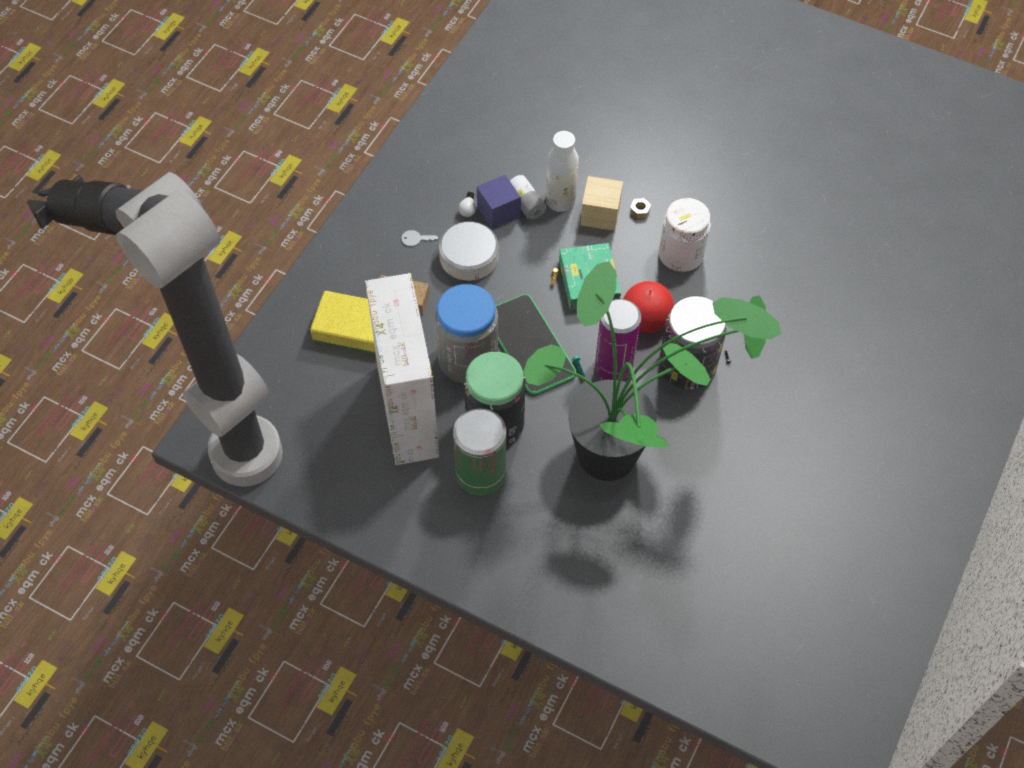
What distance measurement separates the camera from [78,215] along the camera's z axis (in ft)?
5.495

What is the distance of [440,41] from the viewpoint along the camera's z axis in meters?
3.187

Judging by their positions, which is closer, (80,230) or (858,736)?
(858,736)

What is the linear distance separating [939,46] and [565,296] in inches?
65.37

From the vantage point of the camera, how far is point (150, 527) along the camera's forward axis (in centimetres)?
255.6

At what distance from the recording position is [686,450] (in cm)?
184.2

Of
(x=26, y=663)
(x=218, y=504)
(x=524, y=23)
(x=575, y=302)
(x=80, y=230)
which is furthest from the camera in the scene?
(x=80, y=230)

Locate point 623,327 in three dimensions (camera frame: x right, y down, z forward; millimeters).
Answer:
(144, -73, 1782)

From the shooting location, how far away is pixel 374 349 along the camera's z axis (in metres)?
1.903

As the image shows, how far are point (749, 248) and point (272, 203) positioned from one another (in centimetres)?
127.9

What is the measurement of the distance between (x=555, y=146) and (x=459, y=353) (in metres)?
0.342

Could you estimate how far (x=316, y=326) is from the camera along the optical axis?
74.81 inches

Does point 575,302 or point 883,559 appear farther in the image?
point 575,302

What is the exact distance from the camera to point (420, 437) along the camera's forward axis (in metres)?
1.776

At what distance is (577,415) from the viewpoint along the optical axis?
1.753 metres

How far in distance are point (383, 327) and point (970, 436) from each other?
0.805m

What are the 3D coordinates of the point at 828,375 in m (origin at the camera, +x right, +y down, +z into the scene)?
(0.437, -0.012, 1.904)
